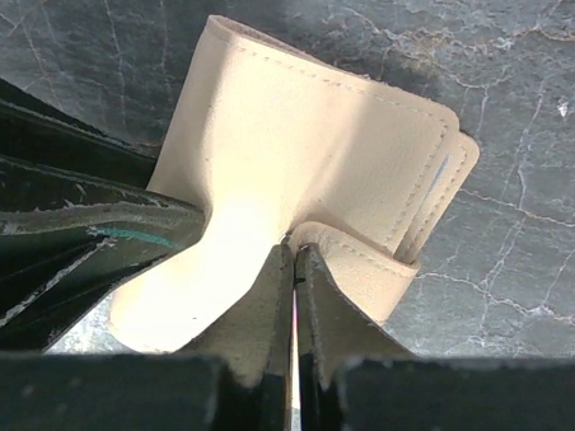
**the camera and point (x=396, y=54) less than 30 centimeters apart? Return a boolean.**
true

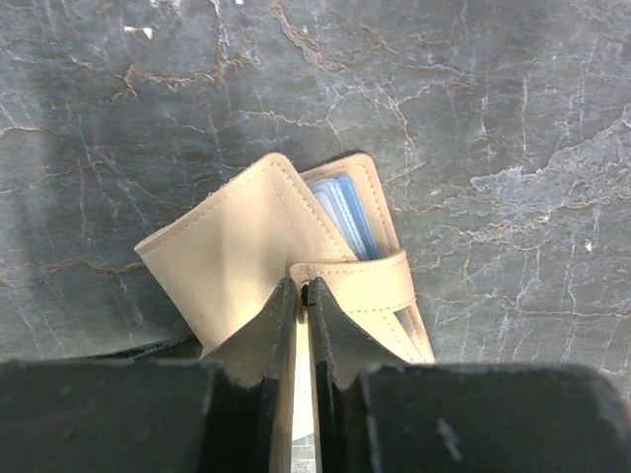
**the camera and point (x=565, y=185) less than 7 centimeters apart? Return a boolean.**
false

